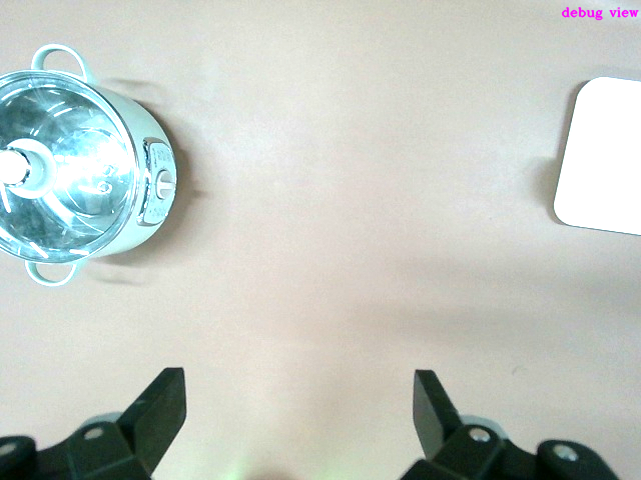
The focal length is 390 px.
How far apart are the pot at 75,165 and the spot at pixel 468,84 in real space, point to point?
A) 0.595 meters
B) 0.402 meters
A
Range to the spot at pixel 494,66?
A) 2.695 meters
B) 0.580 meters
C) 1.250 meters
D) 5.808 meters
B
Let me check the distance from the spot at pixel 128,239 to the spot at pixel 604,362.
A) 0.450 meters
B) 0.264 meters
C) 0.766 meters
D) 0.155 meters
C
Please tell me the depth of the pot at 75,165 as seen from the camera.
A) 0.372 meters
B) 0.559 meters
B
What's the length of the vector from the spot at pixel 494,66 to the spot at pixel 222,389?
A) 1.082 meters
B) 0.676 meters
B
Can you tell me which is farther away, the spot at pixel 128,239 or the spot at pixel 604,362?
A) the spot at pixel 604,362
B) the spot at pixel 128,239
A
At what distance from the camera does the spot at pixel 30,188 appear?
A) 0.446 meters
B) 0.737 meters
A
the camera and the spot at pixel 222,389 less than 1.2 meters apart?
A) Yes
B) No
A
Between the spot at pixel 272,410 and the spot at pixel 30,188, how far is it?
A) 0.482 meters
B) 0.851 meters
A
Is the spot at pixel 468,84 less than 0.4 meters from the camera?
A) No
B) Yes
A
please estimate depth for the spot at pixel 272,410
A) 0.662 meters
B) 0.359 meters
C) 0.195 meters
A
